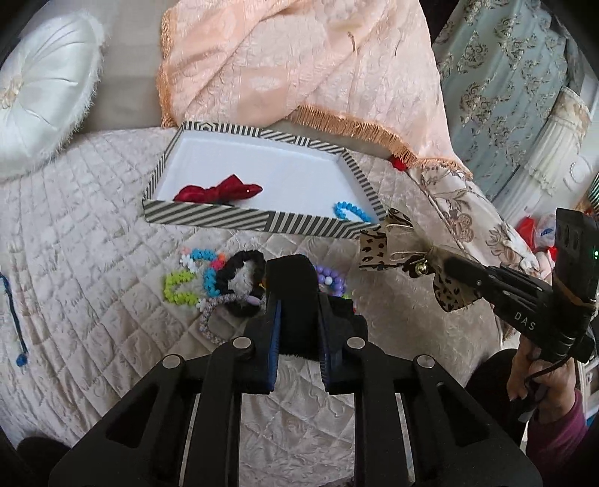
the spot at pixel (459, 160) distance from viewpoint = 64 cm
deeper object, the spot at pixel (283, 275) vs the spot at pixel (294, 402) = the spot at pixel (294, 402)
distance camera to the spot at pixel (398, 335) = 25 cm
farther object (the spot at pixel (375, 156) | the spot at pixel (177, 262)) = the spot at pixel (375, 156)
